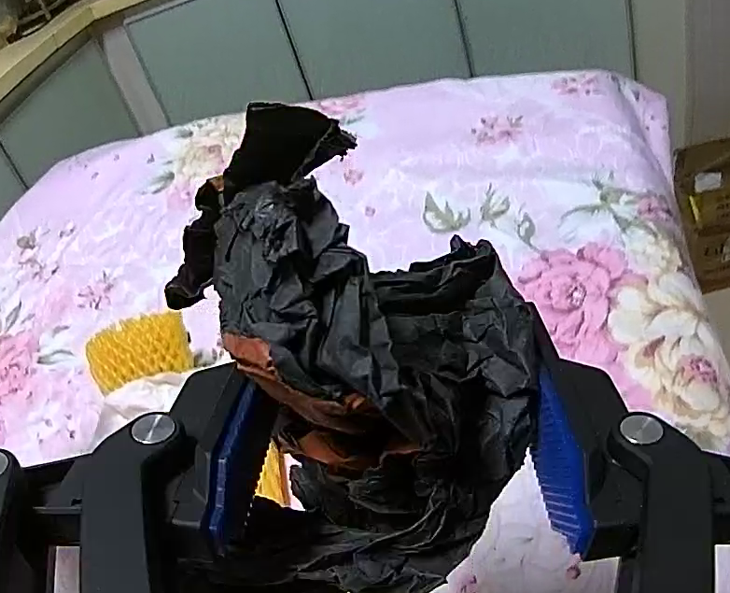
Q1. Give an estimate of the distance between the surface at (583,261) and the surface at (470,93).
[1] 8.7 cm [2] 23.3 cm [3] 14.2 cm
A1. [2]

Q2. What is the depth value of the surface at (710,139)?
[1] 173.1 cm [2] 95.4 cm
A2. [2]

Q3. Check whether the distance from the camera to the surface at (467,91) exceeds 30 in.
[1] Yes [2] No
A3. [2]

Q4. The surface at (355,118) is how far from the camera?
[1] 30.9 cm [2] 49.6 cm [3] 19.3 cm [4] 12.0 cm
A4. [2]

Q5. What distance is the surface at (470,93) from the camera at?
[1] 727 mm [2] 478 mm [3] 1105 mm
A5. [2]

